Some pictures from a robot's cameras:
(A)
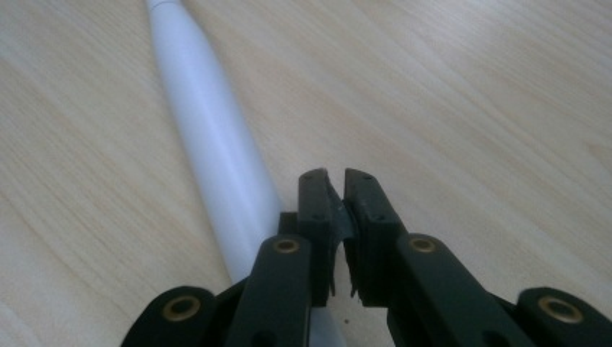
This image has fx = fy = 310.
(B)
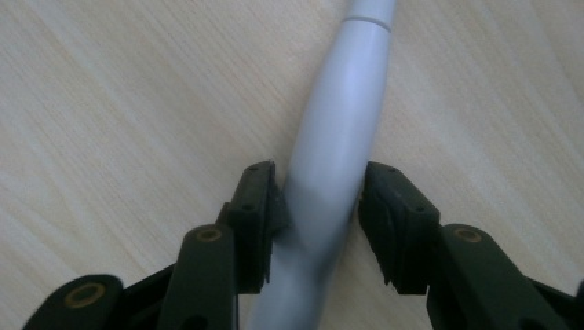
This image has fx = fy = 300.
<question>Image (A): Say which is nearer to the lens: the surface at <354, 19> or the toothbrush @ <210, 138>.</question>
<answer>toothbrush @ <210, 138></answer>
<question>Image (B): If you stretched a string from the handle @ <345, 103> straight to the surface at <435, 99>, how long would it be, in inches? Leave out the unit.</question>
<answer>2.0</answer>
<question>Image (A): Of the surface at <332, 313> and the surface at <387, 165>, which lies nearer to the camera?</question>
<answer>surface at <332, 313></answer>
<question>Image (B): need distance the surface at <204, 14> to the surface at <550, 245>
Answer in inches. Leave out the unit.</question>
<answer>6.4</answer>
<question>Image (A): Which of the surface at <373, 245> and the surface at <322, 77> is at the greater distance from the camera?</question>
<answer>surface at <322, 77></answer>
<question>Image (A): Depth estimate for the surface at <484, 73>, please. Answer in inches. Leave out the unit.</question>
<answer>6.3</answer>
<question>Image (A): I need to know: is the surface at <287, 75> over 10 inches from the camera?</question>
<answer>no</answer>
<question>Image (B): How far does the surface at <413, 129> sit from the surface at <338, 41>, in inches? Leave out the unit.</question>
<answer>1.7</answer>
